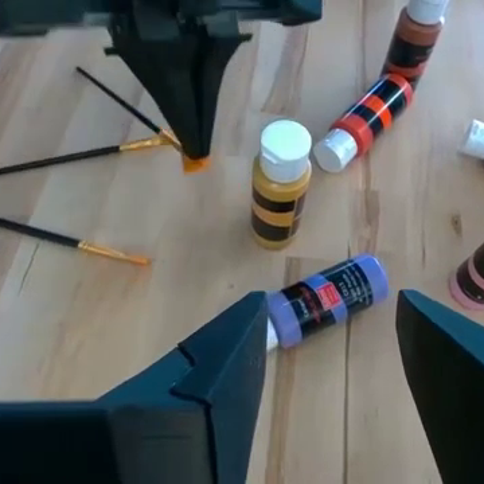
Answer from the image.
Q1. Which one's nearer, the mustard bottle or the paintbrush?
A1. The mustard bottle

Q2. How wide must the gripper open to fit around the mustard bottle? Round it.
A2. Around 3 cm

